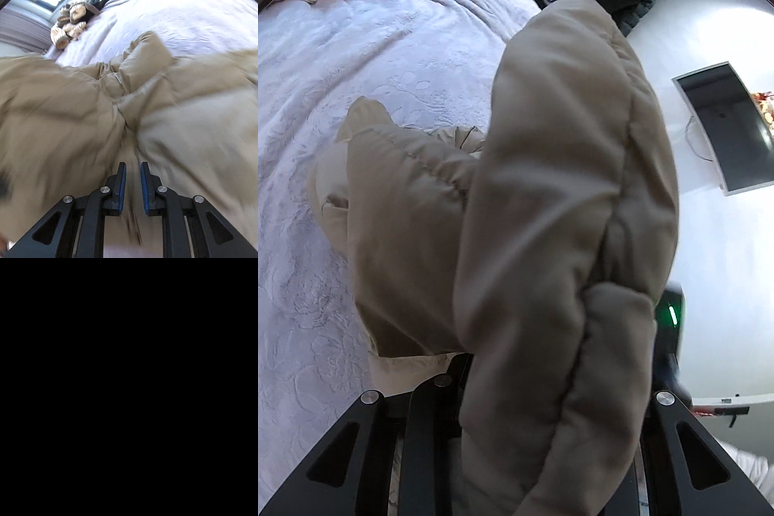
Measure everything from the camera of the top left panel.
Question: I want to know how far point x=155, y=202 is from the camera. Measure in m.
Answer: 0.061 m or so.

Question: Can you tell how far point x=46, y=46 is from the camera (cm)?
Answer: Maybe 133.8 cm.

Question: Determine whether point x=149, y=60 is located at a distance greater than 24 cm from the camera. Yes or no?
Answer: no

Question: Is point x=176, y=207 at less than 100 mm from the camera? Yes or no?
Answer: yes

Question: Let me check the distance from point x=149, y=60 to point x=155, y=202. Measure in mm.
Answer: roughly 183 mm

